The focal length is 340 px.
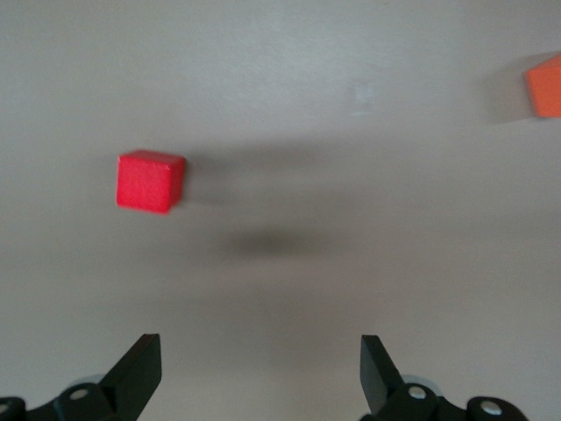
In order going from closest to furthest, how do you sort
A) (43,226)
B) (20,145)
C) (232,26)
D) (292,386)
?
(232,26), (20,145), (43,226), (292,386)

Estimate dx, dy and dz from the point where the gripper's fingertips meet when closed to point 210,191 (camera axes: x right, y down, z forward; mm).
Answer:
(-70, -87, 212)

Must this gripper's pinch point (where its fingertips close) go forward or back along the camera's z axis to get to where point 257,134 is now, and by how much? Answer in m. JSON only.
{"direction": "forward", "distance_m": 0.194}

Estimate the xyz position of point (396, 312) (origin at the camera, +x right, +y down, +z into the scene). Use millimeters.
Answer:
(143, 124, 427)

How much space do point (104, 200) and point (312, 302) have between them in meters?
0.270

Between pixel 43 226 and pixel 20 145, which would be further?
pixel 43 226

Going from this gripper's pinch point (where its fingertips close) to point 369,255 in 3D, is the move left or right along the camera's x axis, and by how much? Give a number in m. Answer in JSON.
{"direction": "right", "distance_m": 0.113}

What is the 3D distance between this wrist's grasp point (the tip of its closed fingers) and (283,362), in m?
0.314

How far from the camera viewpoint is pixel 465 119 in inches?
14.06

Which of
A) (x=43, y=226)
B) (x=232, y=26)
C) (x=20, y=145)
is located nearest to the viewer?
(x=232, y=26)

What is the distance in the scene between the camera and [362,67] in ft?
1.115

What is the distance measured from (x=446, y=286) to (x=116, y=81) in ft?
1.441

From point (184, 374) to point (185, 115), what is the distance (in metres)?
0.334

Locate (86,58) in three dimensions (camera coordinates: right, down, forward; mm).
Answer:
(-195, -154, 333)

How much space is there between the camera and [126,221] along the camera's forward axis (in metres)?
0.386

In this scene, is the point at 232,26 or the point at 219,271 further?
the point at 219,271

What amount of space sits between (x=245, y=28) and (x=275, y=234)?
8.48 inches

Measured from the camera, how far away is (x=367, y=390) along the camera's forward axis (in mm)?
137

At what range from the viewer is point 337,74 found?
1.119 feet

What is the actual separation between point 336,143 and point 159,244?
0.759ft

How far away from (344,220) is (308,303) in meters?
0.115

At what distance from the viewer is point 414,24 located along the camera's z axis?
32.9 cm

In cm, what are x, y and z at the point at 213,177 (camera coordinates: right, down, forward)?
(-7.6, -4.0, 37.2)

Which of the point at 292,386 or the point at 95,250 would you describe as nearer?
the point at 95,250

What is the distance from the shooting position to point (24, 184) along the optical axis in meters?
0.370

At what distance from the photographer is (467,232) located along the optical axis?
1.300 ft

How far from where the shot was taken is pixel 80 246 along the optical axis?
393mm
